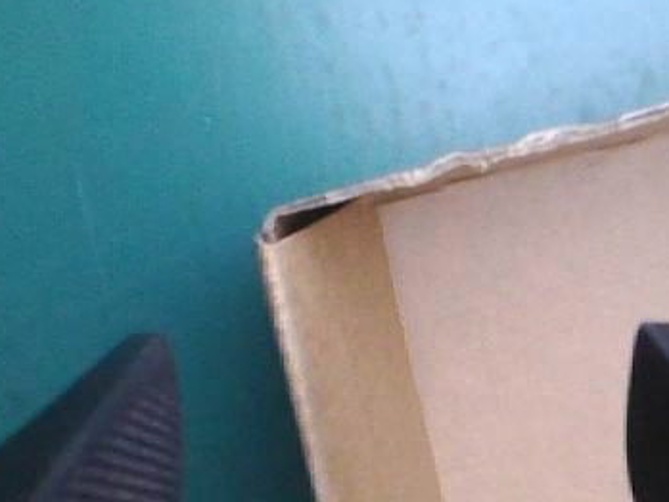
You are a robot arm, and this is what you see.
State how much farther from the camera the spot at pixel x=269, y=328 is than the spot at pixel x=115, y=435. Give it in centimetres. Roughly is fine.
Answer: 18
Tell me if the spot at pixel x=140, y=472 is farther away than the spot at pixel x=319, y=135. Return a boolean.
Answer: False
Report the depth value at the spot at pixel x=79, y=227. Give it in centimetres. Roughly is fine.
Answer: 28
